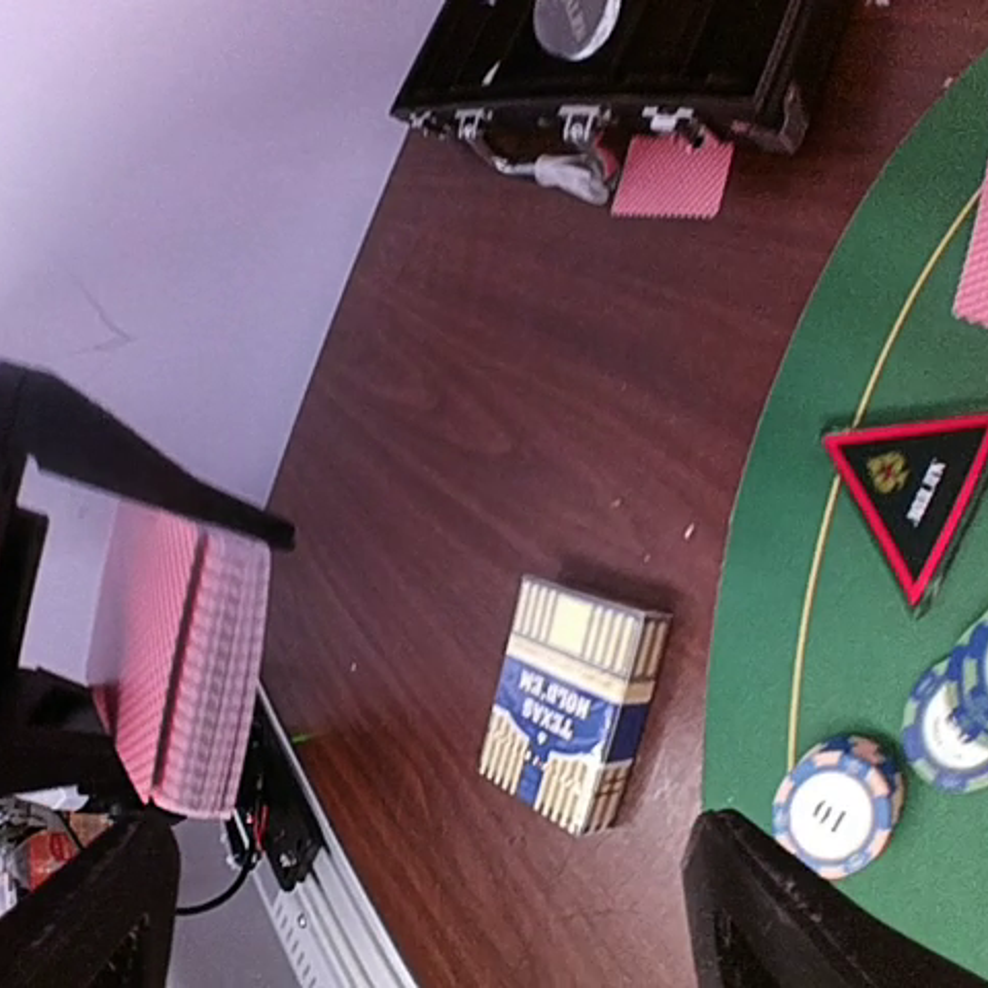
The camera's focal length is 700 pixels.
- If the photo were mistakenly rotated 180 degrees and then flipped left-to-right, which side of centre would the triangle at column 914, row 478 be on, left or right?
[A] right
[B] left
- [A]
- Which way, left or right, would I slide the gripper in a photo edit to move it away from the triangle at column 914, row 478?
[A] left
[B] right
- [A]
